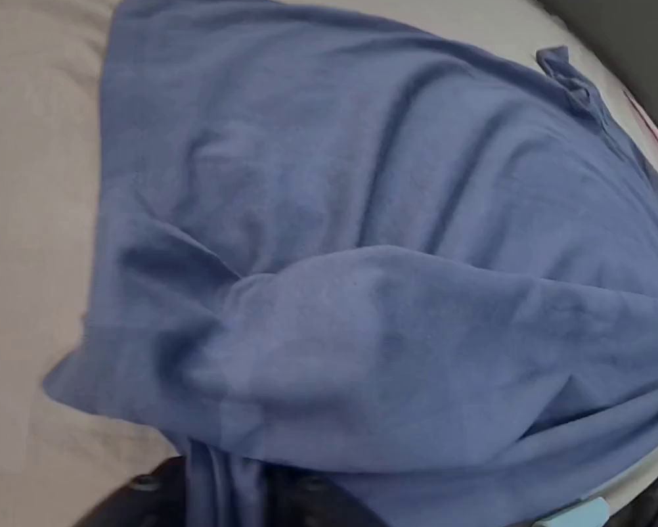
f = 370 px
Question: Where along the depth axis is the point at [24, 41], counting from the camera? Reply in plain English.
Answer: The camera is 6.0 in from the point at [24, 41].

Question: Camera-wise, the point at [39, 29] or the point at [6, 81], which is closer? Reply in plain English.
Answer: The point at [6, 81] sits closer.

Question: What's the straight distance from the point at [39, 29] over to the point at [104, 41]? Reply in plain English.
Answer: 2.1 in

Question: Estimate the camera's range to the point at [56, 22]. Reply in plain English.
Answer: Maybe 6.6 in.

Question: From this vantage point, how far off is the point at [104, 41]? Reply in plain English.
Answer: I'd say 6.7 in.

